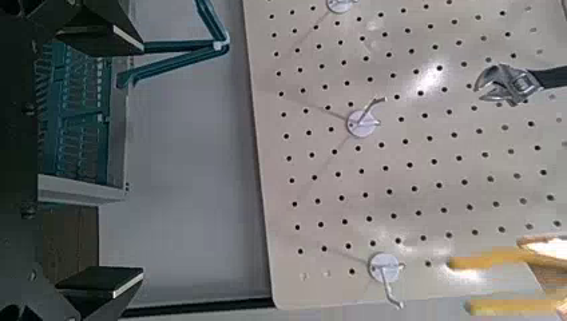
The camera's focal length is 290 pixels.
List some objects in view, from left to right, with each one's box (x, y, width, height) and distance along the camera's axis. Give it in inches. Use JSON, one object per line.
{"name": "teal wire basket", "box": [35, 41, 76, 144], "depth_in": 12.1}
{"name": "teal metal bracket", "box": [116, 0, 114, 88], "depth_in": 11.6}
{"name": "beige pegboard", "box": [245, 0, 322, 309], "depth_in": 14.2}
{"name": "white pegboard hook", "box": [346, 98, 40, 40], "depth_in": 14.2}
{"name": "white pegboard hook", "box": [369, 253, 36, 56], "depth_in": 13.2}

